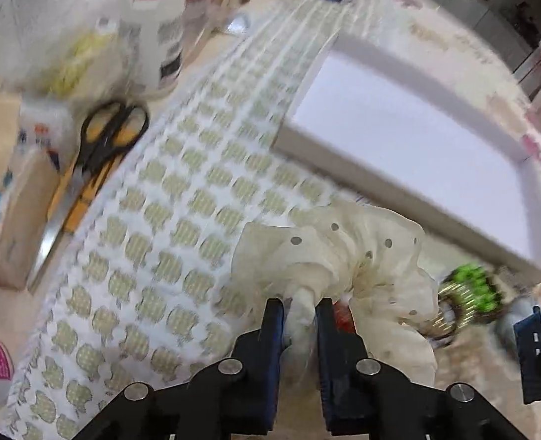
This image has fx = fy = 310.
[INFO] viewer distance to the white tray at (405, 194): 22.4 centimetres.
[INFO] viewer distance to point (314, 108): 28.0 centimetres.
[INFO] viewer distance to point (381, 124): 29.3 centimetres.
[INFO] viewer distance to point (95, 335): 15.5 centimetres.
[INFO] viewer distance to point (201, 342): 16.9 centimetres.
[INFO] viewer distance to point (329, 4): 42.6 centimetres.
